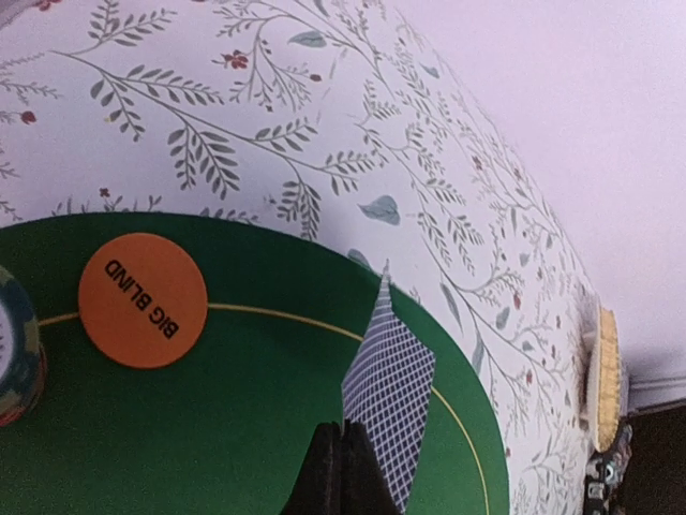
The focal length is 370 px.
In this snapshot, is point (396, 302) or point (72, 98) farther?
point (396, 302)

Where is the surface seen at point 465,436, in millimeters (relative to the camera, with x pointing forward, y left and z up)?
(216, -85, -124)

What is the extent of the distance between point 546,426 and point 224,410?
0.332m

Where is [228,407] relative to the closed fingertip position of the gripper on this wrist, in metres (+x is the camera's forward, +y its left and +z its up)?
(0.036, 0.044, -0.008)

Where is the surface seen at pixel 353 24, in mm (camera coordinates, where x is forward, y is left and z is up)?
(237, -10, 171)

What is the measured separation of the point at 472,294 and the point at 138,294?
0.216 metres

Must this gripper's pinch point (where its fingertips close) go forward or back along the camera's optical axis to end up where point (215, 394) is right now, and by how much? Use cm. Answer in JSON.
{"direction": "forward", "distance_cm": 3.4}

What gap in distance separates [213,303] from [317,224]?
0.067 m

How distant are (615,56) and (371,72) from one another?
233mm

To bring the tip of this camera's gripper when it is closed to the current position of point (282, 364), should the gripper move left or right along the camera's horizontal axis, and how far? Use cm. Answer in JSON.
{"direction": "left", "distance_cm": 2.5}

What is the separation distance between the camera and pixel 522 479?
26.4 centimetres

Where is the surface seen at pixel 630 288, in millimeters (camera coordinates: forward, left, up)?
(465, -475, -58)

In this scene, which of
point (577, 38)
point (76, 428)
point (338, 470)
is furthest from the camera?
point (577, 38)

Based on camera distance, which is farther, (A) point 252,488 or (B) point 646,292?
(B) point 646,292

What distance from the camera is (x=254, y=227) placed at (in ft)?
0.502

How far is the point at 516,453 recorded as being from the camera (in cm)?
26.0

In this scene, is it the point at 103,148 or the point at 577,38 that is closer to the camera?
the point at 103,148

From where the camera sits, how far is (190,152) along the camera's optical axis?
0.474ft

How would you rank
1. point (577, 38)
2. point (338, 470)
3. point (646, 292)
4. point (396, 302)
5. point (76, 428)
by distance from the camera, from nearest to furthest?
point (338, 470) < point (76, 428) < point (396, 302) < point (577, 38) < point (646, 292)

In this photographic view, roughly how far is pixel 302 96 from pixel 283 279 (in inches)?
4.12

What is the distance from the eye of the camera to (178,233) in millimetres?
132

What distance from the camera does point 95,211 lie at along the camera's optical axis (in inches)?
4.44

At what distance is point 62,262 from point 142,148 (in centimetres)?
5.6

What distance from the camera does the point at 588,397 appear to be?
0.368 m

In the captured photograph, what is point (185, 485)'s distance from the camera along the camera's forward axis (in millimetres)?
111

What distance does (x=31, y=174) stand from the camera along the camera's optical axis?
10.1cm

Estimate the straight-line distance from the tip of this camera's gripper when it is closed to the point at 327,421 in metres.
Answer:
0.067
